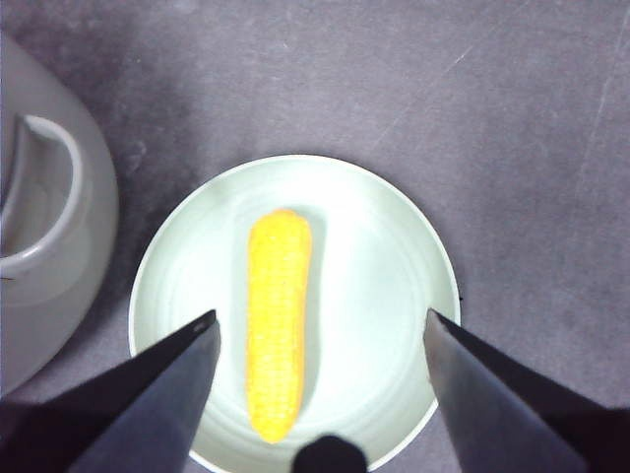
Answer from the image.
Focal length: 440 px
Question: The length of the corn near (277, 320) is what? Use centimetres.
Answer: 13 cm

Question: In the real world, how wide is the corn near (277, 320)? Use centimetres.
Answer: 3 cm

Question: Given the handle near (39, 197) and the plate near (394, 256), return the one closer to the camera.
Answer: the handle

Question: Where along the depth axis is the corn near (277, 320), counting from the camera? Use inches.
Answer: 10 in

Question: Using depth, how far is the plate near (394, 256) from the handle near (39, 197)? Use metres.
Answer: 0.20 m

